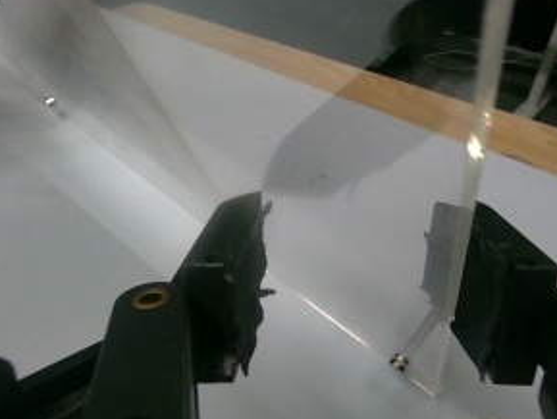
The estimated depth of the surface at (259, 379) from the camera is 6.7 in.
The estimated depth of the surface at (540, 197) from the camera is 9.3 in.
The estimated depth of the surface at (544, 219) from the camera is 8.8 in.
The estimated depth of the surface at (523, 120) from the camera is 13.2 in.
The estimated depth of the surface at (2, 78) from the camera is 15.6 in.
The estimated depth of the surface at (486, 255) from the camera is 3.2 in.
